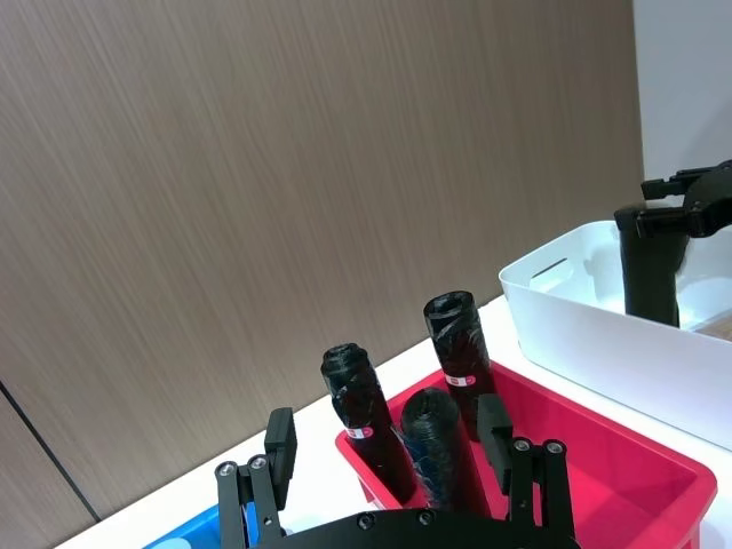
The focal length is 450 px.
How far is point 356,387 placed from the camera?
1.194 ft

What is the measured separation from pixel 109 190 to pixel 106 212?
22mm

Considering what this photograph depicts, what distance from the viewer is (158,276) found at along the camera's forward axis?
49.4 centimetres

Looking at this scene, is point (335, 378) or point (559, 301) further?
point (559, 301)

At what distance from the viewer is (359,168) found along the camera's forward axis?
0.581 meters

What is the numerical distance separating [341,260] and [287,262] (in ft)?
0.239

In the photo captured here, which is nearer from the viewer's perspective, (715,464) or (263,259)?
(715,464)

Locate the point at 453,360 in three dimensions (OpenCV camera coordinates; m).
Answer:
(0.075, 0.081, 0.397)

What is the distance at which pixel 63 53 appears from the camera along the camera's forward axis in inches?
16.58

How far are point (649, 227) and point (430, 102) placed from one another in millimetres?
337

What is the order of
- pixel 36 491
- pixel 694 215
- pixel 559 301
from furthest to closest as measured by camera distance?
pixel 36 491 > pixel 559 301 > pixel 694 215

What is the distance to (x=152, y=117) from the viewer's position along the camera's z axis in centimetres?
46.4

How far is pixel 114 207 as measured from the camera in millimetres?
464

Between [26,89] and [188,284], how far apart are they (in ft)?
0.773

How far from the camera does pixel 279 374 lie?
581mm

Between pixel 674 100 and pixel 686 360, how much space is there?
582mm

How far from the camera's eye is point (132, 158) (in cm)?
46.3

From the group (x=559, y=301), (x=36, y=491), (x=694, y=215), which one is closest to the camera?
(x=694, y=215)

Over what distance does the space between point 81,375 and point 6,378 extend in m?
0.064

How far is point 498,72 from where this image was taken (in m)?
0.650

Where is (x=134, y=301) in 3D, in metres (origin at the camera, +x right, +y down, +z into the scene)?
(-0.254, 0.035, 0.488)

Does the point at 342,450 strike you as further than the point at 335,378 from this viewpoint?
Yes

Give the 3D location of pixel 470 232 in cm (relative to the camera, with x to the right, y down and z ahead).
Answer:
(15.5, -5.4, 68.1)
